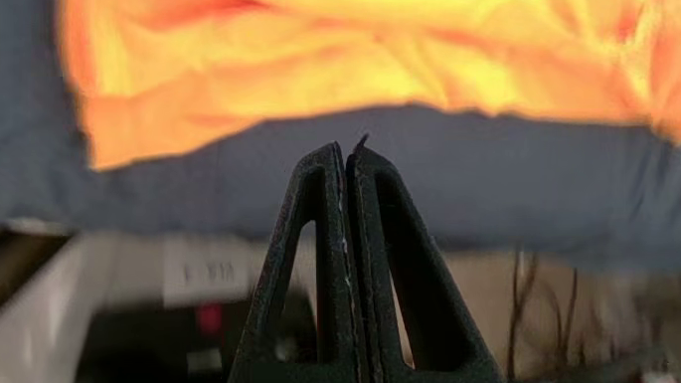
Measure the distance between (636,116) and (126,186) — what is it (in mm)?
427

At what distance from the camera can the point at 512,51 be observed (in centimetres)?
45.5

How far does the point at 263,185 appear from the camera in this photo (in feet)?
1.35

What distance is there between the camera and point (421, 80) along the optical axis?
406mm

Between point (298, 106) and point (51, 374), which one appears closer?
point (298, 106)

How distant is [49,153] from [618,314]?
1.40 m

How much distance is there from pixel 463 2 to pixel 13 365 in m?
0.51

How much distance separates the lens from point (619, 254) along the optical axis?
2.373 feet

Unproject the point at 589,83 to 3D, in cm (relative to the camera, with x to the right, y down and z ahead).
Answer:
(18.9, -8.4, 51.5)

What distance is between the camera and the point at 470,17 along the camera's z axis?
1.388ft

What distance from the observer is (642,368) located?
2.117ft

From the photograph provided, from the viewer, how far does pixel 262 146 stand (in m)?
0.38

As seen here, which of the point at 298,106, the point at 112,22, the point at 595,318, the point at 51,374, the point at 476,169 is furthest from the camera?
the point at 595,318

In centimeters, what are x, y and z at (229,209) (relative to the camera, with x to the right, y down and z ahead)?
(-7.5, 1.2, 42.3)

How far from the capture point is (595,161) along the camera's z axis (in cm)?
56.4

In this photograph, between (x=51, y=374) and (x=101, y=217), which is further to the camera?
(x=51, y=374)

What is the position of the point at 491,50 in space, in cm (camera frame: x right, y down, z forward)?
(9.9, -9.4, 44.0)

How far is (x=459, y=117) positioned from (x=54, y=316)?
41.5 cm

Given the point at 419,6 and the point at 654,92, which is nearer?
the point at 419,6

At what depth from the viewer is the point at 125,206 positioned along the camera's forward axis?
39.1 cm

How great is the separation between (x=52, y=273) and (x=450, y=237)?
36.9cm

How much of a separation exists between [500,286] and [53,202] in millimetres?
1073

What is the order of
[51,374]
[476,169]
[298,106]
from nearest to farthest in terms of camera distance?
[298,106] < [476,169] < [51,374]
